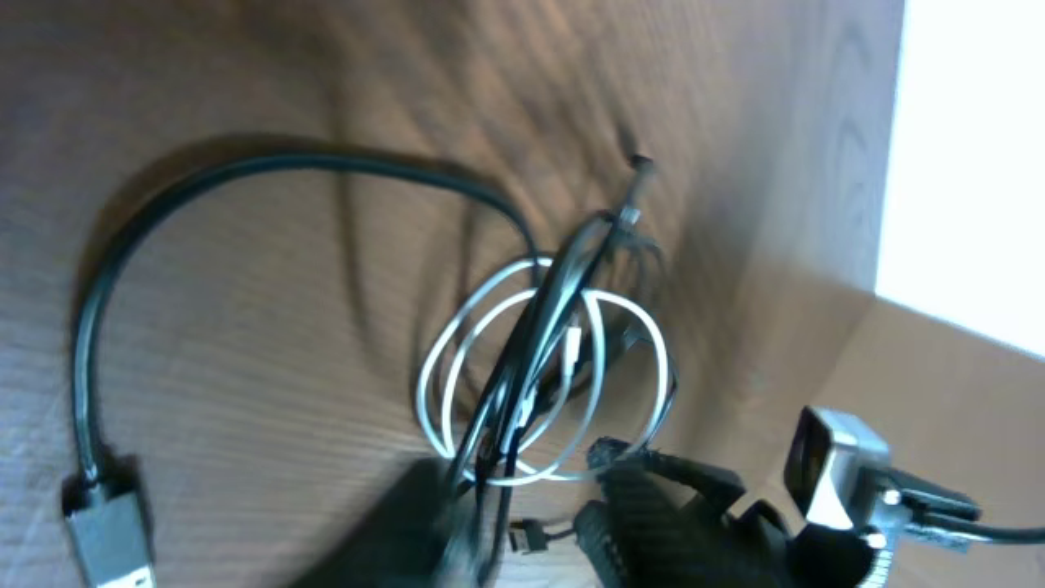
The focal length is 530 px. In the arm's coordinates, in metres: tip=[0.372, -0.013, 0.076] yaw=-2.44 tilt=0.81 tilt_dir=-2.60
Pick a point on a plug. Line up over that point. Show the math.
Plug: at (106, 521)
Going straight down, the gripper lands at: (295, 293)
Offset right in the picture ~ -0.060 m
Offset up in the picture ~ -0.040 m
Picture right, in the arm's axes = (cos(yaw), sin(yaw)) = (cos(-2.44), sin(-2.44)) = (-0.764, -0.645)
Picture up, in the arm's axes = (-sin(yaw), cos(yaw)) = (0.645, -0.764)
Move = offset right * picture right + offset up * picture up = -0.060 * (-0.764, -0.645) + (-0.040) * (0.645, -0.764) = (0.020, 0.069) m
New position = tip + move = (0.372, -0.013) + (0.020, 0.069) = (0.392, 0.056) m
Distance to move = sqrt(0.020**2 + 0.069**2) = 0.072 m
Already lined up (within 0.02 m)? 0.072 >= 0.02, so no
